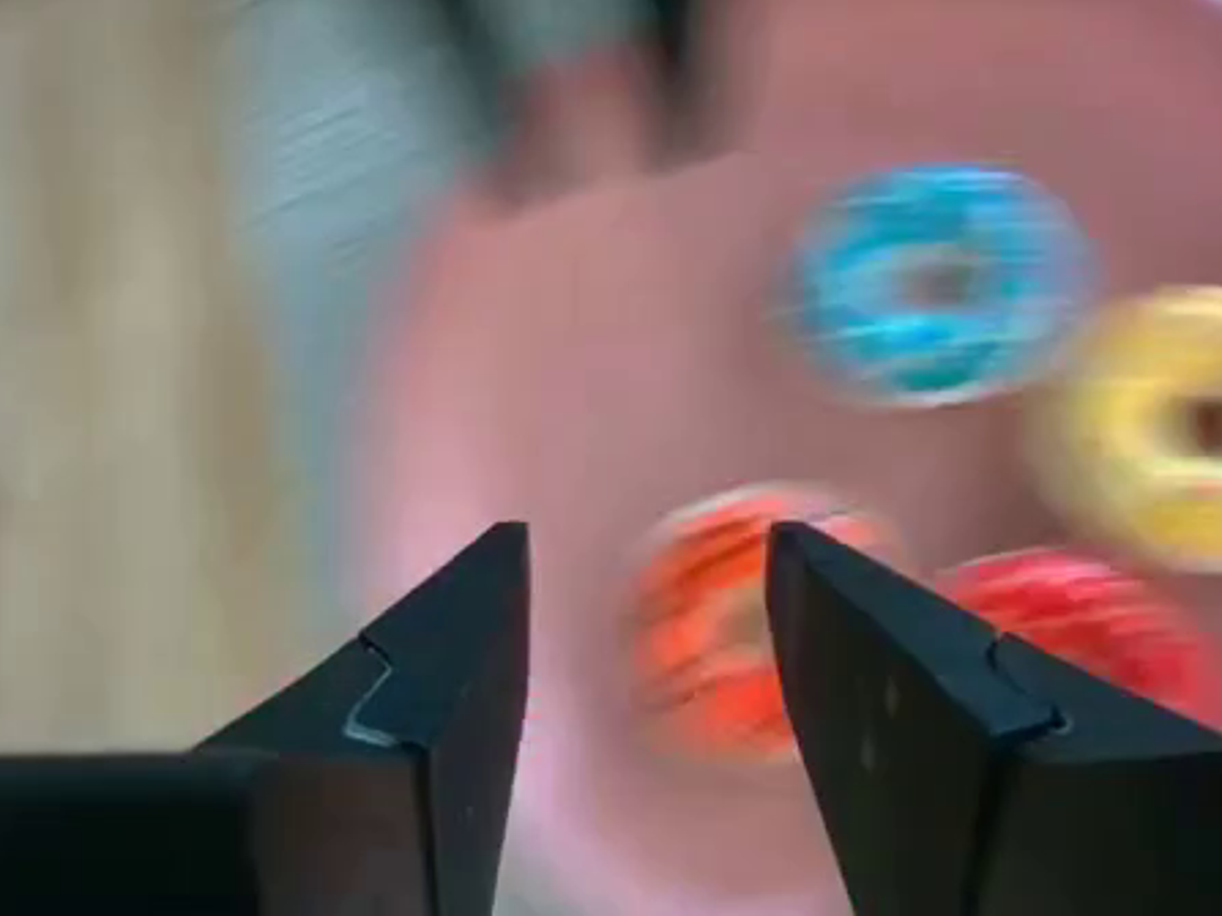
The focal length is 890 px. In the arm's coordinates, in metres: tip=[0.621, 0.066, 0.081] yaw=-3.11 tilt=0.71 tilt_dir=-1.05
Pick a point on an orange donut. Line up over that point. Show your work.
Orange donut: pixel (720, 613)
Going straight down, the gripper lands at: (756, 599)
Offset right in the image ≈ -0.007 m
Offset up in the image ≈ -0.003 m
Image right, in the arm's axes = (cos(yaw), sin(yaw)) = (cos(-3.11), sin(-3.11)) = (-1.000, -0.032)
Image up, in the arm's axes = (-sin(yaw), cos(yaw)) = (0.032, -1.000)
Move = offset right × image right + offset up × image up = -0.007 × (-1.000, -0.032) + (-0.003) × (0.032, -1.000) = (0.007, 0.003) m
Goal = tip + move = (0.621, 0.066) + (0.007, 0.003) = (0.628, 0.069) m
Length of the move = √(0.007² + 0.003²) = 0.008 m
Lined up already (within 0.02 m)? 0.008 < 0.02, so yes
